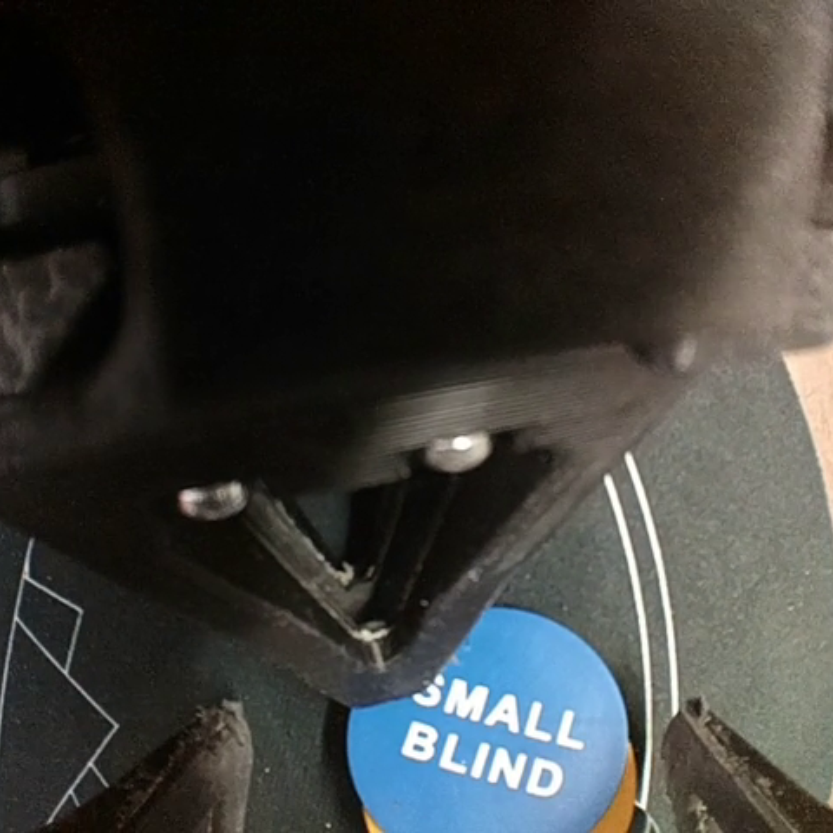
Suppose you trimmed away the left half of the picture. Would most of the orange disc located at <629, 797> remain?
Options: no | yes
yes
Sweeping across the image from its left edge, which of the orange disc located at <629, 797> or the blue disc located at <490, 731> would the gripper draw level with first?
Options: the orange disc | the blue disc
the blue disc
